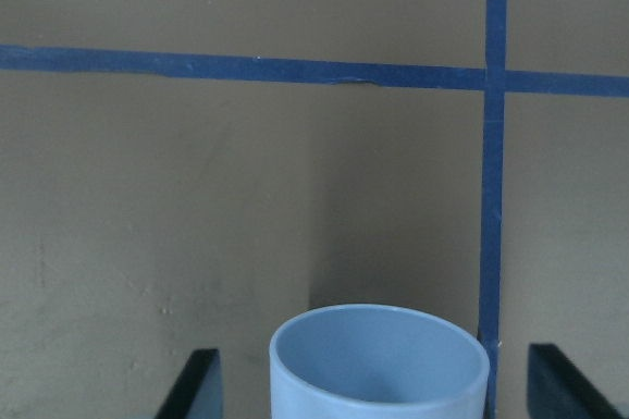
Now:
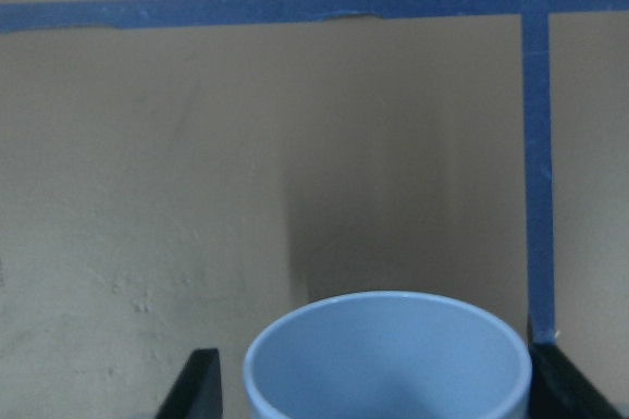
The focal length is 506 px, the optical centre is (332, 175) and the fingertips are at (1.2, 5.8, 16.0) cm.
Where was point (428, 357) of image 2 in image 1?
[402, 358]
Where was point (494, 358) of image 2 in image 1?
[454, 359]
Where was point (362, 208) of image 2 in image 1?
[353, 235]
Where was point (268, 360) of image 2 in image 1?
[285, 348]
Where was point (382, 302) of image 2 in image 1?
[368, 311]
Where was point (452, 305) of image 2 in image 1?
[423, 317]
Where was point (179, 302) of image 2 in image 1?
[197, 306]
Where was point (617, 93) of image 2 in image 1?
[552, 156]
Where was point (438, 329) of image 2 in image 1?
[411, 335]
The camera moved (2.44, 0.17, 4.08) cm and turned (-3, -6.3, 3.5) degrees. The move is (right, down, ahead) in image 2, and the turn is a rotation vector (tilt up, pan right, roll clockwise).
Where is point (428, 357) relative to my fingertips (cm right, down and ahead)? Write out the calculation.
In image 1: (402, 358)
Lens distortion: small
With the camera's turn undone = (402, 358) rotated by (3, 6.3, -3.5) degrees = (468, 326)
Disparity in x = 468 - 428 = 40 px
Pixels from centre = 468 - 332 = 136 px
Depth = (focal length × move right - pixels from centre × move ahead) / disparity = (506 × 2.44 - 136 × 4.08) / 40 = (1234.64 - 554.88) / 40 = 679.76 / 40 = 17.0 cm
Right of the camera = (x - centre x) × depth / focal length = (428 - 332) × 17.0 / 506 = 3.2 cm
Down from the camera = (y - centre y) × depth / focal length = (357 - 175) × 17.0 / 506 = 6.1 cm
Offset = (right, down, depth) - fingertips = (3.2, 6.1, 17.0) - (1.2, 5.8, 16.0) = (2.0, 0.3, 1.0) cm
Would the fingertips close on that exact spot? maybe
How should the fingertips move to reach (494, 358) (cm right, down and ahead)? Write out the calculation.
In image 1: (454, 359)
Lens distortion: small
With the camera's turn undone = (454, 359) rotated by (3, 6.3, -3.5) degrees = (523, 326)
Disparity in y = 326 - 358 = -32 px
Pixels from centre = 326 - 175 = 151 px
Depth = (focal length × move down - pixels from centre × move ahead) / disparity = (506 × 0.17 - 151 × 4.08) / (-32) = (86.02 - 616.08) / (-32) = -530.06 / (-32) = 16.6 cm
Right of the camera = (x - centre x) × depth / focal length = (494 - 332) × 16.6 / 506 = 5.3 cm
Down from the camera = (y - centre y) × depth / focal length = (358 - 175) × 16.6 / 506 = 6.0 cm
Offset = (right, down, depth) - fingertips = (5.3, 6.0, 16.6) - (1.2, 5.8, 16.0) = (4.1, 0.2, 0.6) cm
Would the fingertips close on that exact spot? maybe
